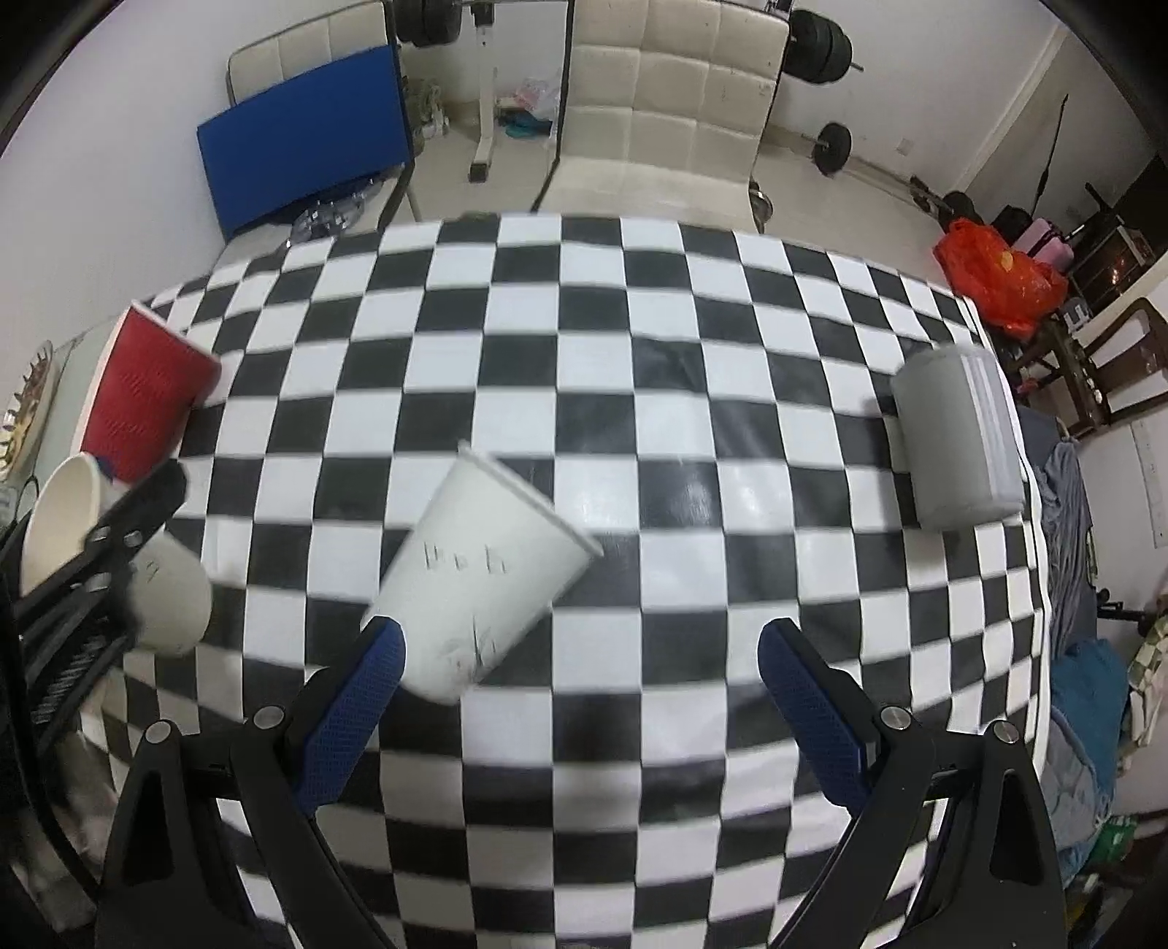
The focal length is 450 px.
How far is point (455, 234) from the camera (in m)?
0.275
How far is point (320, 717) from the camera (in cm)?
6.7
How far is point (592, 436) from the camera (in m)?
0.237
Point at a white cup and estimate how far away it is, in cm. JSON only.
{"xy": [488, 555], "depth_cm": 15.2}
